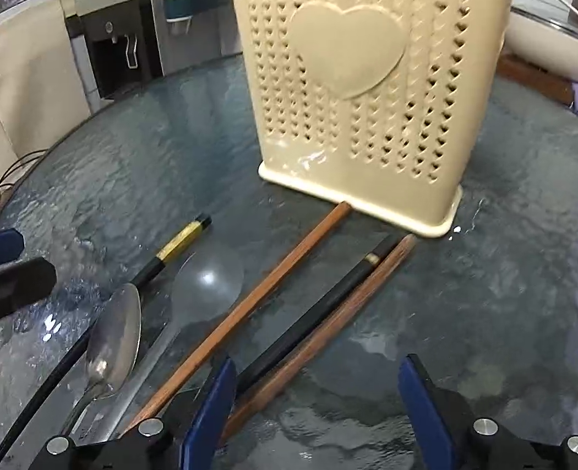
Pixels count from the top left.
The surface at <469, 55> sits 11.0cm from the camera.
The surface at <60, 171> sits 29.4cm from the camera.
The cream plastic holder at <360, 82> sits 14.8cm from the camera.
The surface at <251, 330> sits 15.2cm from the camera.
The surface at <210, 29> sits 86.9cm from the camera.
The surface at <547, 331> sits 13.4cm from the camera.
